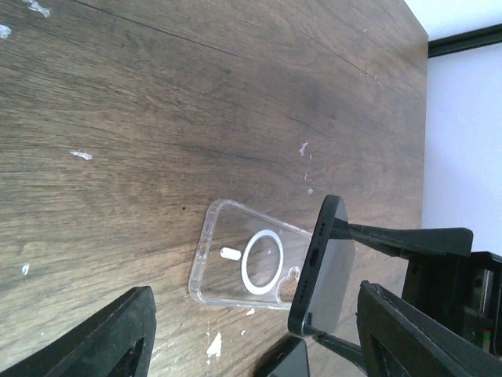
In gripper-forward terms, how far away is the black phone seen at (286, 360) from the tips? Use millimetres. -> 121
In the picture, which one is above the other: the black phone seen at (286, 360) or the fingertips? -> the fingertips
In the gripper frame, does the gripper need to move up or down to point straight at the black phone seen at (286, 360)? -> down
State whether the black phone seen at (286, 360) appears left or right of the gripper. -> right
